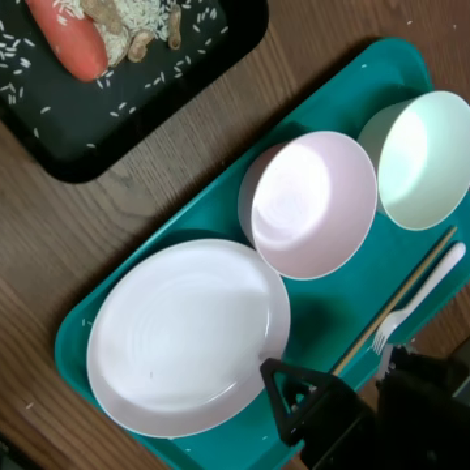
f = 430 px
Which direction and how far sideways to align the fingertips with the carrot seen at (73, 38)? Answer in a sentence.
To line the gripper up with the carrot seen at (73, 38), it needs to move 2.5 inches to the left.

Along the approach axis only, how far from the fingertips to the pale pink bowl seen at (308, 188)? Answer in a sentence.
The approach-axis offset between the TCP and the pale pink bowl seen at (308, 188) is 11.0 inches.

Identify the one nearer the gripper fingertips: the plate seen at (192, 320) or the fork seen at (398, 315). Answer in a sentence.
Of the fork seen at (398, 315) and the plate seen at (192, 320), the fingertips are closer to the plate.

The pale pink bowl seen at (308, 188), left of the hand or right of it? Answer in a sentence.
Relative to the end effector, the pale pink bowl seen at (308, 188) falls on the right.

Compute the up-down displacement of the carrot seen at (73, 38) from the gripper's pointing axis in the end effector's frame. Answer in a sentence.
In the gripper's frame, the carrot seen at (73, 38) sits relative to its pointing line, up or down, at 2.6 inches up.

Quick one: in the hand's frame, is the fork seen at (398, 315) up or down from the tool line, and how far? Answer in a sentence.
The TCP, moving up or down in the gripper's frame to center on the fork seen at (398, 315), needs to go 8.3 inches down.

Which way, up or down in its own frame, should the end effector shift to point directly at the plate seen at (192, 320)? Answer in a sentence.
For pointing at the plate seen at (192, 320), the required vertical shift in the end effector's frame is down.

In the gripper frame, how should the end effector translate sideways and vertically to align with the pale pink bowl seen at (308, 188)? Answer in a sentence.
The in-plane displacement from the gripper axis to the pale pink bowl seen at (308, 188) amounts to 4.5 inches to the right and 2.1 inches down.

